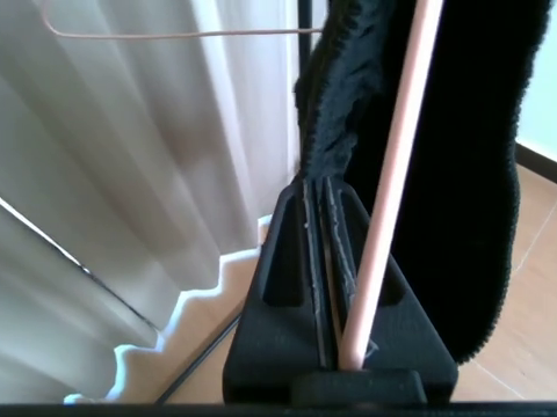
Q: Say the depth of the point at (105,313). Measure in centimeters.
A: 100.0 centimeters
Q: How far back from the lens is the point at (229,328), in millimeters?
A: 1252 millimeters
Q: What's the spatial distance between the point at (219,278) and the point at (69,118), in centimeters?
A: 82.8 centimeters
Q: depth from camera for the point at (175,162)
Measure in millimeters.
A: 984 millimeters
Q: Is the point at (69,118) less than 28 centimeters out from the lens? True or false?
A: false
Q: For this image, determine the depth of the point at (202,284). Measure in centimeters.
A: 133.8 centimeters
